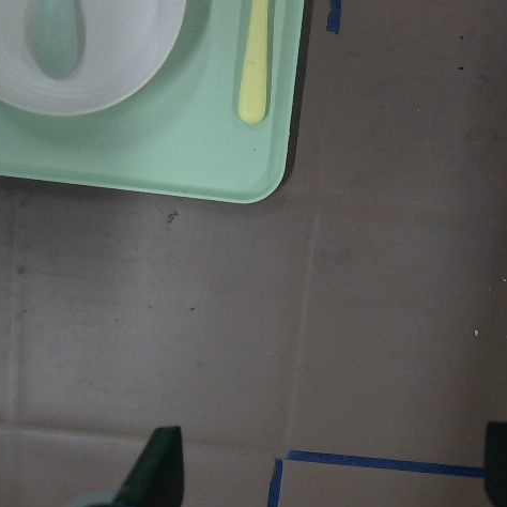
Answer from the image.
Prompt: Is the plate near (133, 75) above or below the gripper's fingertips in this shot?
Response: above

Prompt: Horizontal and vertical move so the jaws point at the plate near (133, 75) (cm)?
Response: 14.3 left; 17.7 up

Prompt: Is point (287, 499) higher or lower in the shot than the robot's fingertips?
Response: lower

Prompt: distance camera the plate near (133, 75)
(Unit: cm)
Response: 40.3

